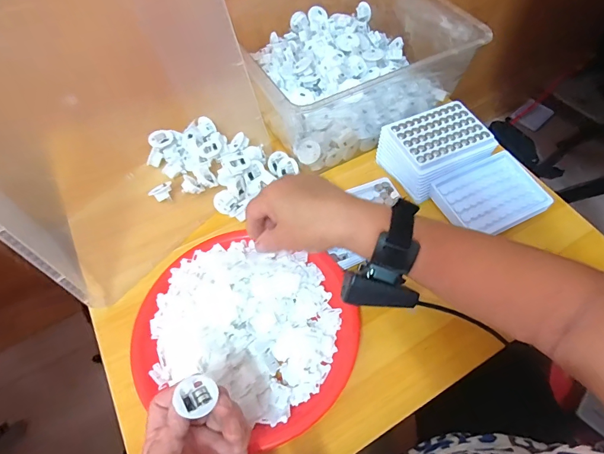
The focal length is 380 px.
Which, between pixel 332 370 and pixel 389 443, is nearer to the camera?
pixel 332 370

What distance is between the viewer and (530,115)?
1.23 metres

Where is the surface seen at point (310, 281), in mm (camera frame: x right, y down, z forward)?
(11, 62, 442)

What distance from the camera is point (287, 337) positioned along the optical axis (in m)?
0.41

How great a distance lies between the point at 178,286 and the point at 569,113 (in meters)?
1.35

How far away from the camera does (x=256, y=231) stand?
0.40m

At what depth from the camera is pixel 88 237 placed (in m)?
0.49

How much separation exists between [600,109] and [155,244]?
1.37m

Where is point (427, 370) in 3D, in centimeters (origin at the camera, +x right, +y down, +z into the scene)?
(13.0, 14.7, 38.9)

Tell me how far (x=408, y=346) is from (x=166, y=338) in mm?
255

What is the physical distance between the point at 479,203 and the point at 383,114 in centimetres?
18.1

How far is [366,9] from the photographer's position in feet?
2.10

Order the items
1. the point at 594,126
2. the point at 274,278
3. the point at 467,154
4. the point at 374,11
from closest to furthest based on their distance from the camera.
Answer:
the point at 274,278 < the point at 467,154 < the point at 374,11 < the point at 594,126

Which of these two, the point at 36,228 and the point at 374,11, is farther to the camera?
the point at 374,11

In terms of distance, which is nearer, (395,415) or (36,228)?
(395,415)

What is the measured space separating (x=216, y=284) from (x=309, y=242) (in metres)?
0.14

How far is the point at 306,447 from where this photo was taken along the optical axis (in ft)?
1.20

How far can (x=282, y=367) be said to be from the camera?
40.0cm

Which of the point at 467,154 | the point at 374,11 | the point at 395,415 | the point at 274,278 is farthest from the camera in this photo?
the point at 374,11

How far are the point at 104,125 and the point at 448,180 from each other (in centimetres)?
47.1

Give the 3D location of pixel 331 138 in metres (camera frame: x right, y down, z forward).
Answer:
(0.042, -0.122, 0.523)

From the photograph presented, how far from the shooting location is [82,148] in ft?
1.82

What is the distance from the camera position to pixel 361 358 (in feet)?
1.32
